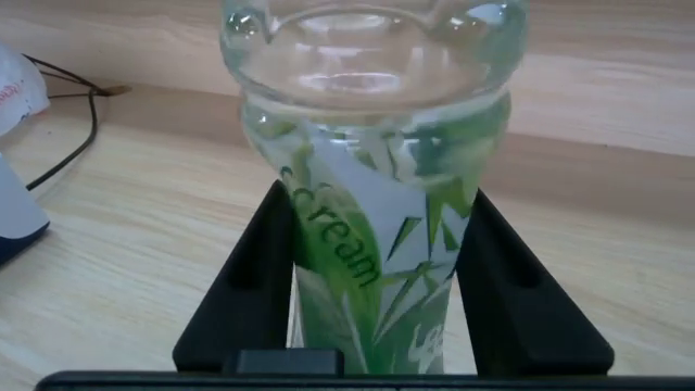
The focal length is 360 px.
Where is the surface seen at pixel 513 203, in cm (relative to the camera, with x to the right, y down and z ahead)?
(14.2, 0.8, 30.3)

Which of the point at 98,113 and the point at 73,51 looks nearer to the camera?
the point at 98,113

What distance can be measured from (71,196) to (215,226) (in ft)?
0.515

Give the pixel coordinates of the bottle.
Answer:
(374, 217)

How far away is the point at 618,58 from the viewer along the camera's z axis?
0.335 m

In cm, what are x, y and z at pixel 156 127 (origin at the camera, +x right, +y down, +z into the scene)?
(-24.0, -8.5, 45.1)

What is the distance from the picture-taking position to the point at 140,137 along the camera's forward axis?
1.409 feet

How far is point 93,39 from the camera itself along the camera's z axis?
0.559 metres

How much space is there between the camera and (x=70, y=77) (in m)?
0.588

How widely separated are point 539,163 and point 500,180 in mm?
56

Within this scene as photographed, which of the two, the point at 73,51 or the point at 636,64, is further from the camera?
the point at 73,51

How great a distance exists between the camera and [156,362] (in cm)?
19.7

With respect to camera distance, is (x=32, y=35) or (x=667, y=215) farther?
(x=32, y=35)

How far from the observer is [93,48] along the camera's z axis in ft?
1.863

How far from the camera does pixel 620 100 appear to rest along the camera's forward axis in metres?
0.355

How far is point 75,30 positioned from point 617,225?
2.473 feet

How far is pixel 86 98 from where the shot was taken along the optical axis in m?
0.523

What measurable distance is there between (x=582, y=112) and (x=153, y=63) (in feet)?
1.907
